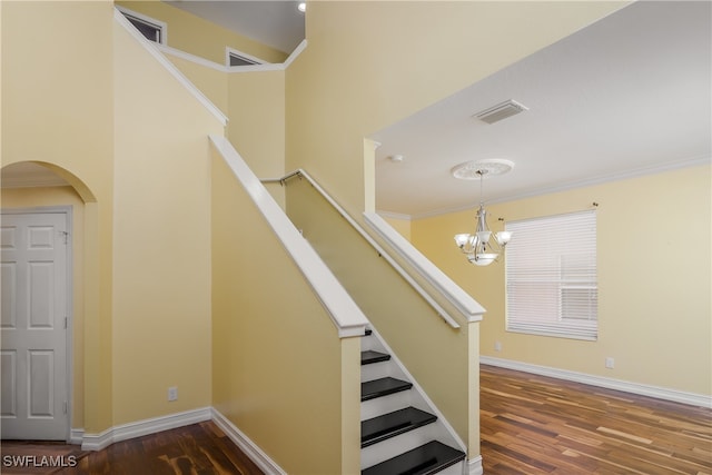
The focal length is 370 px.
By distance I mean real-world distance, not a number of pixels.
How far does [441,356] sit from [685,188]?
3399 mm

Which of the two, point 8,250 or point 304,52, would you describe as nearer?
point 8,250

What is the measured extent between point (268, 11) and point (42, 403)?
542cm

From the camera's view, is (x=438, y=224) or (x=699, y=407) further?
(x=438, y=224)

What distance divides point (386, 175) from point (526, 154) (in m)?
1.49

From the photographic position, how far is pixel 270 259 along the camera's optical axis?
2486 millimetres

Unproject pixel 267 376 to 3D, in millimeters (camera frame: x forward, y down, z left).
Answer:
(2508, 930, 592)

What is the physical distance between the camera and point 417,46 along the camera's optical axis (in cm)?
279

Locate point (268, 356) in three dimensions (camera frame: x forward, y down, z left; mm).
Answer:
(2490, 791, 580)

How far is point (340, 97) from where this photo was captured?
363cm

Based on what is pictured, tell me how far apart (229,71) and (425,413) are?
4.26 metres

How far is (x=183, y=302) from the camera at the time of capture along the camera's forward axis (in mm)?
3330

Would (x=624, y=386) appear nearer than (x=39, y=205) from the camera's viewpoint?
No

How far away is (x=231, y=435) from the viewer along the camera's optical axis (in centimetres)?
298

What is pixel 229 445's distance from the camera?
2881 millimetres

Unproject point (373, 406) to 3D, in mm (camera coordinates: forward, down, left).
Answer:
(2621, 1182, -121)

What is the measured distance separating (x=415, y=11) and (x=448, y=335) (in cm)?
239

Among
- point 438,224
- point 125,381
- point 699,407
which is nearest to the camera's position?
point 125,381

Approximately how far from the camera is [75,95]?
2768mm

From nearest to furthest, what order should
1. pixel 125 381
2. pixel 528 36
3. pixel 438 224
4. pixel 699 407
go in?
pixel 528 36 → pixel 125 381 → pixel 699 407 → pixel 438 224

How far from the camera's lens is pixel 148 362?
3.14 meters

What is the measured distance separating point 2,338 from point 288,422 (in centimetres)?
257

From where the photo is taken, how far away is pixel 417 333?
115 inches
